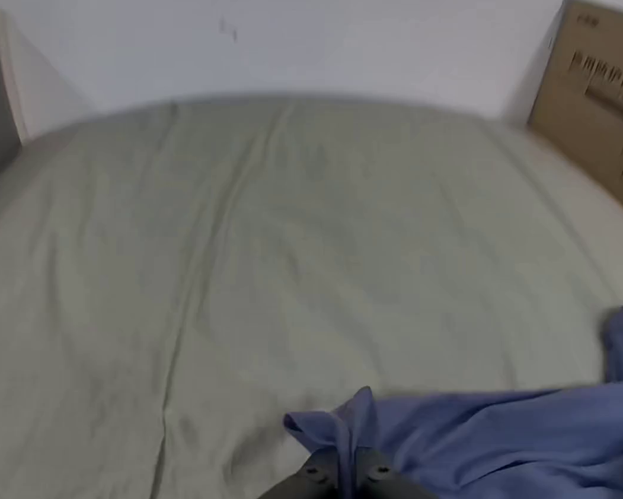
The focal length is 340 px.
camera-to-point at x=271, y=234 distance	334 millimeters
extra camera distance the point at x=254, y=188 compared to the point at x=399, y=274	107 millimeters
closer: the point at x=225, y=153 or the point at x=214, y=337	The point at x=214, y=337
